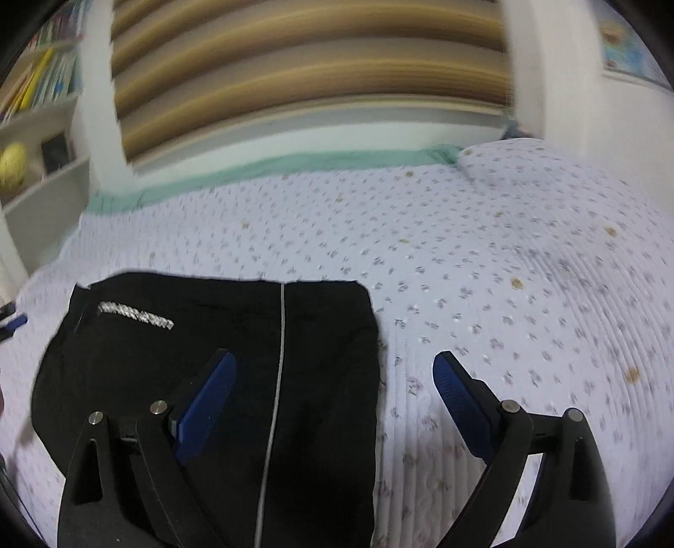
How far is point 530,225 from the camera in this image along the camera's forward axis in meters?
0.37

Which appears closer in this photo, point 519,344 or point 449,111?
point 519,344

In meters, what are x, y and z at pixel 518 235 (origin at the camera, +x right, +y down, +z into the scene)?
(0.332, -0.083, 0.378)

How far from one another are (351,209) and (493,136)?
63.8cm

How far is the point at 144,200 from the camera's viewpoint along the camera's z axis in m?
0.75

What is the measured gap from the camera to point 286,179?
68.8 cm

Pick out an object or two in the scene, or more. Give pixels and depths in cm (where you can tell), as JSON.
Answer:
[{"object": "black garment", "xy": [242, 323]}, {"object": "lilac floral quilt", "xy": [484, 274], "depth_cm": 34.5}, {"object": "bookshelf", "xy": [38, 105]}]

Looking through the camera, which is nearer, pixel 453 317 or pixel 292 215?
pixel 453 317

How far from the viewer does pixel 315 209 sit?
0.56 meters

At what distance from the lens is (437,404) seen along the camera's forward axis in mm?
222

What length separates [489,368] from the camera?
0.780ft

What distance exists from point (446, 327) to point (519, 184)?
420 mm

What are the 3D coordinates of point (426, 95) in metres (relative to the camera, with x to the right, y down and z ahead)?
(0.280, -0.572, 0.609)

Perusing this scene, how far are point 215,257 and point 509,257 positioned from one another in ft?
1.80

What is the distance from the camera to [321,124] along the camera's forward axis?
71.1cm

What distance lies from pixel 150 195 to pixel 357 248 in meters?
0.84

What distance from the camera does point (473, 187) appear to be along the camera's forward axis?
54.0cm

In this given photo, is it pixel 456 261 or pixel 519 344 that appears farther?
pixel 456 261
